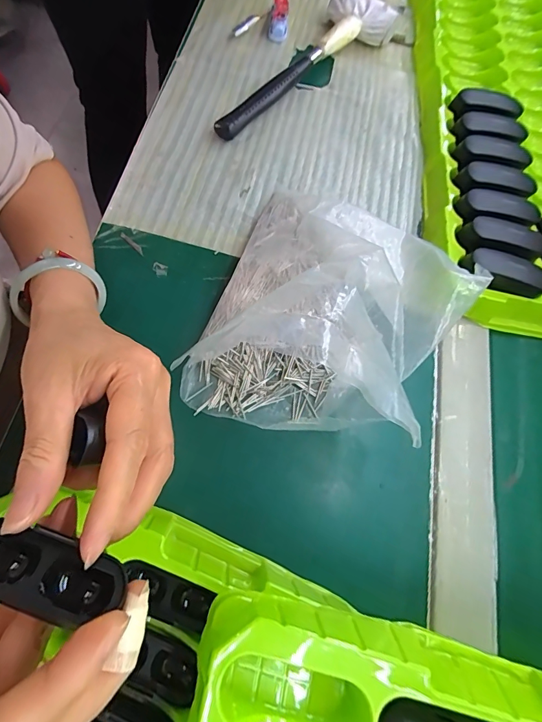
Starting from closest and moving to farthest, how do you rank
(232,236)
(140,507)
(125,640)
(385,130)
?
(125,640) → (140,507) → (232,236) → (385,130)

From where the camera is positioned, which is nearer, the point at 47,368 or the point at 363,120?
the point at 47,368

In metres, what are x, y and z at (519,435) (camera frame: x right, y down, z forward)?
(0.179, 0.049, 0.330)

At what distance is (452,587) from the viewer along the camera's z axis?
29.4 centimetres

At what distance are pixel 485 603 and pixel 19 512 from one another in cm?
28.5

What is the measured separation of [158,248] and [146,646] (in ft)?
0.882

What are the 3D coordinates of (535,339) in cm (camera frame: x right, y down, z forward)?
(20.9, -2.4, 35.1)

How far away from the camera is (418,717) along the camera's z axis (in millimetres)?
224

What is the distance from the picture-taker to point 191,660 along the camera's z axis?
244mm

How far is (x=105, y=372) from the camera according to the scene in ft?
0.586

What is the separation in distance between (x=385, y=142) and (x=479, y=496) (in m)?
0.320

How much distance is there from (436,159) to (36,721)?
44.1 cm

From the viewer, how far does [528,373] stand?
339 mm

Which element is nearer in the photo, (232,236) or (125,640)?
(125,640)

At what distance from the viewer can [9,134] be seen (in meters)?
0.244

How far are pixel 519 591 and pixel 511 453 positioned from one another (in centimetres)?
8.6

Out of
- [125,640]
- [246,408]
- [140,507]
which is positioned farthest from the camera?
[246,408]

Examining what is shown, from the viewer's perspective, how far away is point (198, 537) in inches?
10.52

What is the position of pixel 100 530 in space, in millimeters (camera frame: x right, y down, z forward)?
(-66, 62, 150)

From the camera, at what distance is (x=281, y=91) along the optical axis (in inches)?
14.22

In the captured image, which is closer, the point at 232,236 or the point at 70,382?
the point at 70,382

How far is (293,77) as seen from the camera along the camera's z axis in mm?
365

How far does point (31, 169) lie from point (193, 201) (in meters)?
0.136
